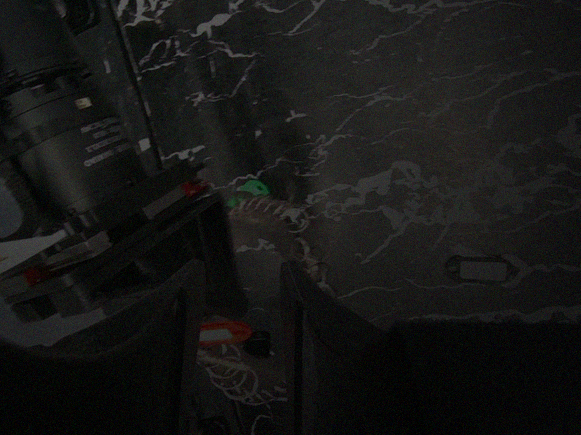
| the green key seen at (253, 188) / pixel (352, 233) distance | 9.4cm |
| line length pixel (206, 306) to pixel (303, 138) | 17.1cm |
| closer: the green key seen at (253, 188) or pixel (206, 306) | pixel (206, 306) |
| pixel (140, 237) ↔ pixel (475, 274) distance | 25.8cm |
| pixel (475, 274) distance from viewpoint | 31.5cm |
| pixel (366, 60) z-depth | 30.2cm |
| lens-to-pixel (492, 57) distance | 28.4cm |
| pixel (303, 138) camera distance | 32.6cm |
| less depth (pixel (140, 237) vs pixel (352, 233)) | pixel (140, 237) |
